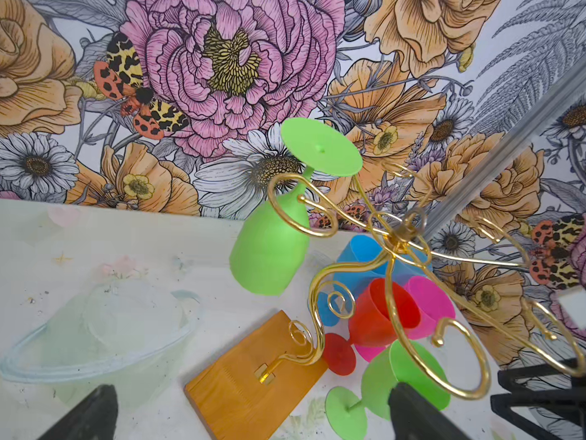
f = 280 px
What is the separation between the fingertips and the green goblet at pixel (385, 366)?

31.6cm.

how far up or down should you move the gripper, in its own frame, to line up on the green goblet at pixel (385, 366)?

Down 19.7cm.

